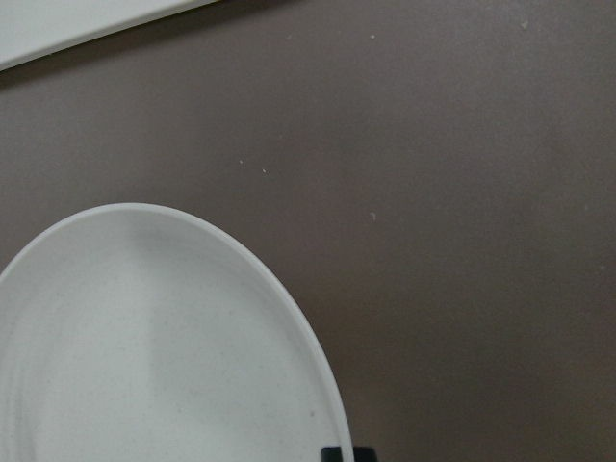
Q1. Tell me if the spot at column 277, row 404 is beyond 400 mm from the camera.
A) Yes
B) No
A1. B)

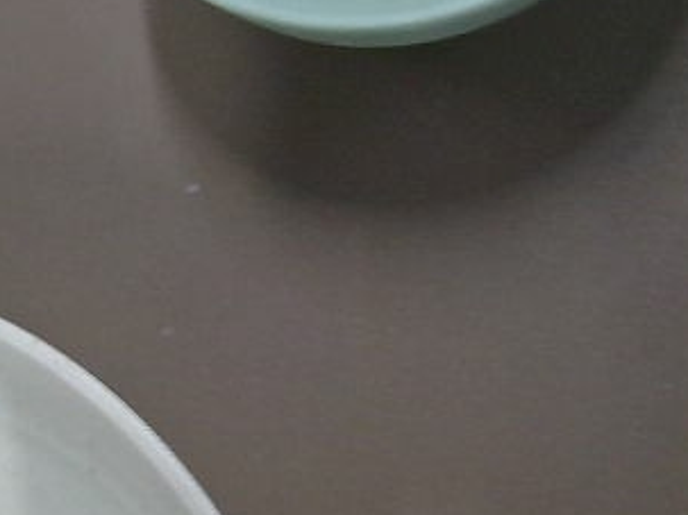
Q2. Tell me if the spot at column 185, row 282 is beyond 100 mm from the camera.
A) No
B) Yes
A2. B)

